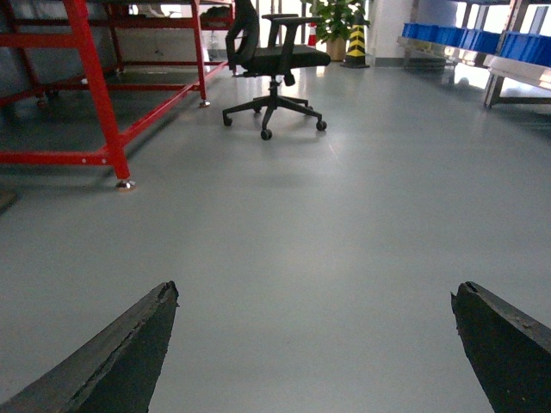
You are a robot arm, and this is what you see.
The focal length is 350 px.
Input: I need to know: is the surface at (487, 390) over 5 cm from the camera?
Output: yes
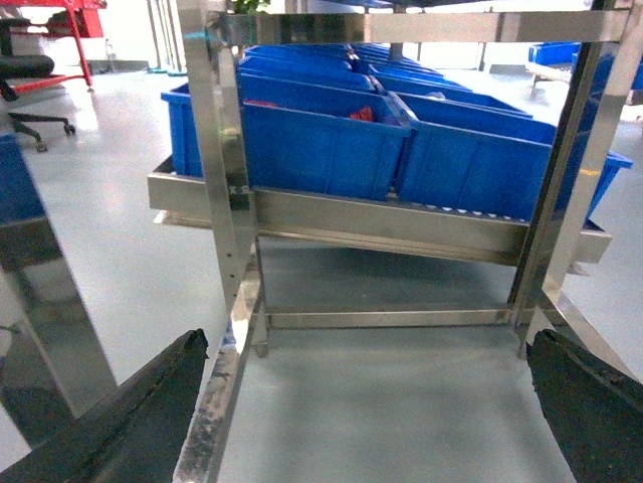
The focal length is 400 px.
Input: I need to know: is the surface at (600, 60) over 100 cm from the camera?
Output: no
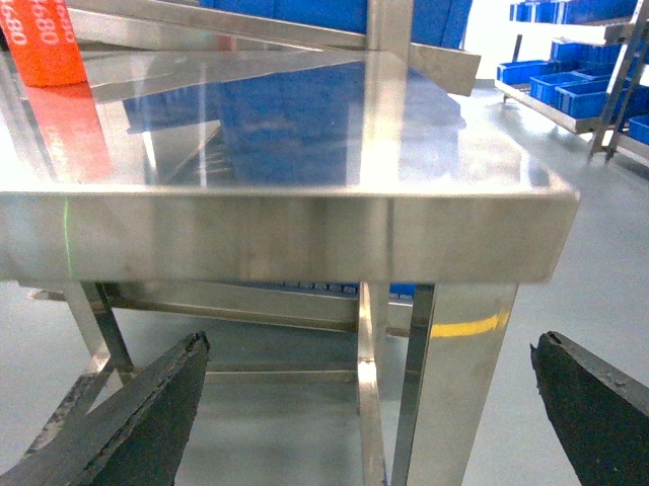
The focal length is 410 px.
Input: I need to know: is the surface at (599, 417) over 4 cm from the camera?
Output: yes
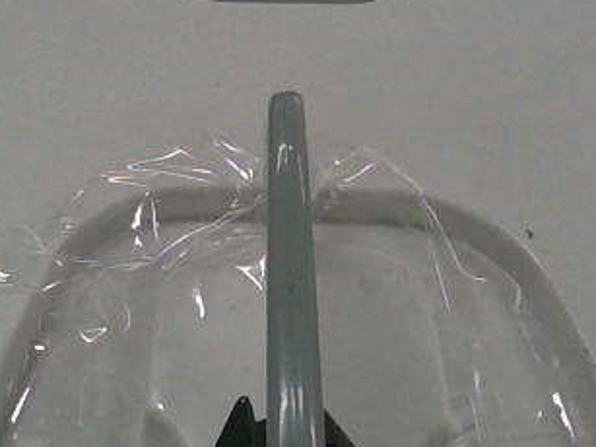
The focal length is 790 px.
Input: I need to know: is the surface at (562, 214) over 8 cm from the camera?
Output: yes
